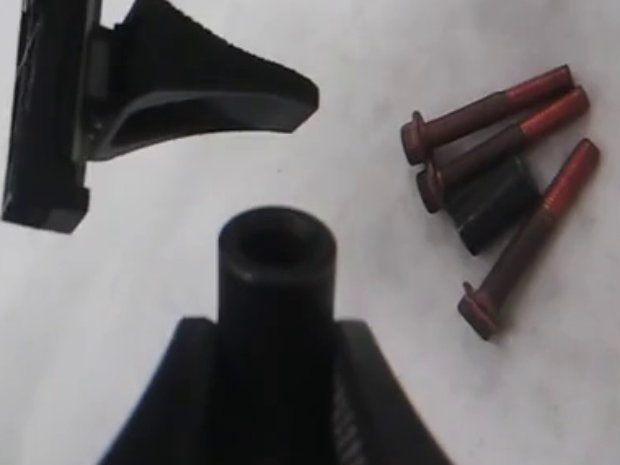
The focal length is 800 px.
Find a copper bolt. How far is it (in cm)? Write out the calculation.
Position in the image: (420, 136)
Endpoints: (404, 144), (567, 65)
Span in the image = sqrt((567 - 404)^2 + (144 - 65)^2) = 181 px
Real span: about 6.9 cm
Distance = focal length * real span / span in the image = 800 * 6.9 / 181 = 30.5 cm
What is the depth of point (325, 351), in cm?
10.5
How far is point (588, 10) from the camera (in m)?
0.319
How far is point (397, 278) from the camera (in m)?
0.327
